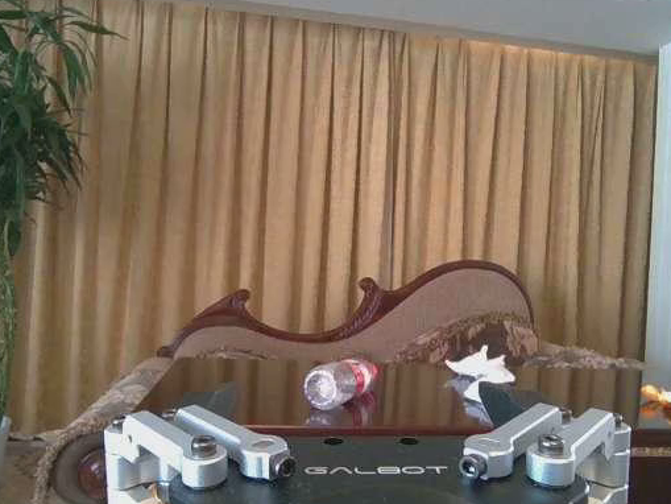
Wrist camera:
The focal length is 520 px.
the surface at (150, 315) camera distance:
9.0 ft
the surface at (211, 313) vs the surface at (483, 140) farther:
the surface at (483, 140)
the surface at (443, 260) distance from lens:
9.7 ft
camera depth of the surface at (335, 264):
9.4 ft
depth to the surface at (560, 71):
10.4 ft
